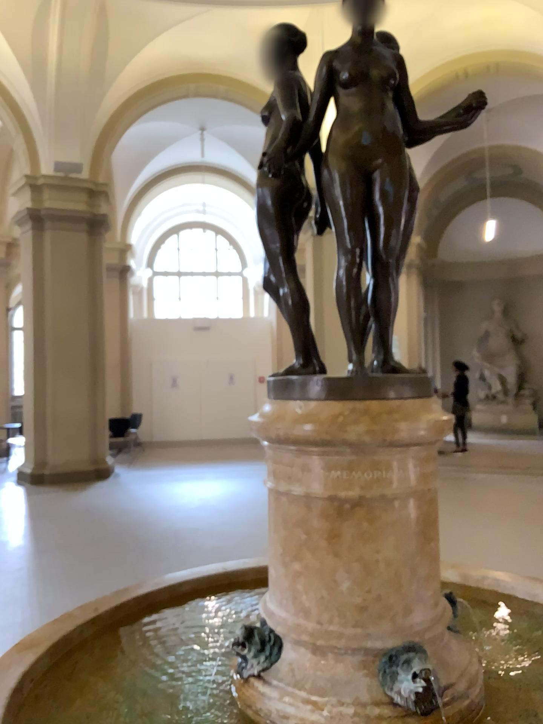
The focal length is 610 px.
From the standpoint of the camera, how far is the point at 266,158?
1485mm

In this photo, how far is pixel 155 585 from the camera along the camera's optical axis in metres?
2.23

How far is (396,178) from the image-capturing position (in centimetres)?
147

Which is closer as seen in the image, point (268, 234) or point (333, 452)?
point (333, 452)

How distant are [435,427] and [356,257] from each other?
45 centimetres

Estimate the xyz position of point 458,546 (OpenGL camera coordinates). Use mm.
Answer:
(959, -962, -3146)

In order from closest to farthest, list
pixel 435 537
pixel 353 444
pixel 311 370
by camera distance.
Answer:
pixel 353 444 < pixel 435 537 < pixel 311 370

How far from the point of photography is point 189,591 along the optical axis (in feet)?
7.53

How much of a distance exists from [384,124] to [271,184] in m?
0.30

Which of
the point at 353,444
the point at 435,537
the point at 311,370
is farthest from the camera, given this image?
the point at 311,370

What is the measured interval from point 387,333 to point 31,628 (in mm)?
3425

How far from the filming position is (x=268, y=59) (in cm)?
165

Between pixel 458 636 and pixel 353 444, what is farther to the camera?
pixel 458 636

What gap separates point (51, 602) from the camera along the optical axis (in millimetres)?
4191

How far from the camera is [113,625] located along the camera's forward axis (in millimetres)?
2041

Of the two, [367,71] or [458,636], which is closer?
[367,71]

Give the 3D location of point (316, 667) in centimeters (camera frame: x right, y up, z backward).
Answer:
(10, -71, -140)

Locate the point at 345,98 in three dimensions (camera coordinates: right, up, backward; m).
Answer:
(0.17, 0.63, -1.47)

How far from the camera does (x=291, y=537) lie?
147 cm

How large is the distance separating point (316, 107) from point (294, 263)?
398 mm

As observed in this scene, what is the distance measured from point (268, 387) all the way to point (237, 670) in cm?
70

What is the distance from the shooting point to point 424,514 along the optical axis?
1.48 m

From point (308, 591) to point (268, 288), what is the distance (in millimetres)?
775
